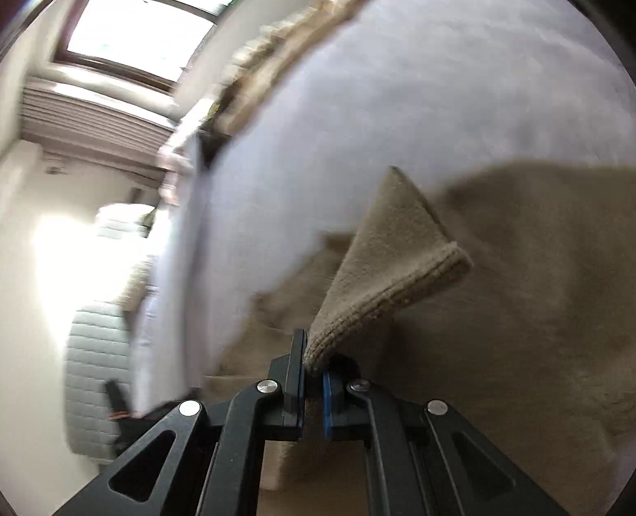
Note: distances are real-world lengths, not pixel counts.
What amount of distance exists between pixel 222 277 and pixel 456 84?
0.428m

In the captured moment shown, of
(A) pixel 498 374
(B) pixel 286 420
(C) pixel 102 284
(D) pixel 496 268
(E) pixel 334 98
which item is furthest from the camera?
(C) pixel 102 284

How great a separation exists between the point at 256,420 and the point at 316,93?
44.0cm

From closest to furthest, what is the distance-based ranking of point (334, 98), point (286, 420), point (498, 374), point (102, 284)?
point (286, 420), point (498, 374), point (334, 98), point (102, 284)

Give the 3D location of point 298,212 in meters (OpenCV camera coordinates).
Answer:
(-0.023, -0.053, 0.294)

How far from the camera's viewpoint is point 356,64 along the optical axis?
1.001 ft

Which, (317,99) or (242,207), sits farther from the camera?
(242,207)

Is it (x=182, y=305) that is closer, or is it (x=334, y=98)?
(x=334, y=98)

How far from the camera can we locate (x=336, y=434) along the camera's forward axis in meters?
0.061

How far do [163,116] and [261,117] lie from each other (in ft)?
4.922

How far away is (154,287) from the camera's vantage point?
3.014 feet

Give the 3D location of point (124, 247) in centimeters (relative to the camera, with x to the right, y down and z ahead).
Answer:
(-106.8, -7.8, 109.4)

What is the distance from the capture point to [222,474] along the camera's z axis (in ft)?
0.120

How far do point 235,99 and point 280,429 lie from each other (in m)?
0.786

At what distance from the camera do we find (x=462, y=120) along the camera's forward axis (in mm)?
164

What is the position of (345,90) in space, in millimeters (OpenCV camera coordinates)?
(39, -240, 300)

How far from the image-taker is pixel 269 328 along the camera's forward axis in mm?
257

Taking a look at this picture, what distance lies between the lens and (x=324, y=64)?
1.248 ft

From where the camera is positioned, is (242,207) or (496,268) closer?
(496,268)

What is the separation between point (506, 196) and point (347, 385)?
0.490ft

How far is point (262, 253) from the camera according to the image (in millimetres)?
329

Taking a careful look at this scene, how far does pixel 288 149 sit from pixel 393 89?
186 mm

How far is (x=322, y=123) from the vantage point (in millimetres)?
313
